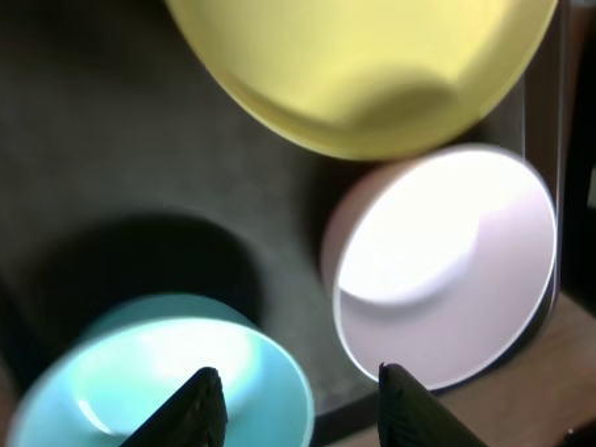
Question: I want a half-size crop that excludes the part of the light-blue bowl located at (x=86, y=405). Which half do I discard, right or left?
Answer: Left.

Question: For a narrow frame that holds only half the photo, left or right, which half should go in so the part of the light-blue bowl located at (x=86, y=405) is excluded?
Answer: Right.

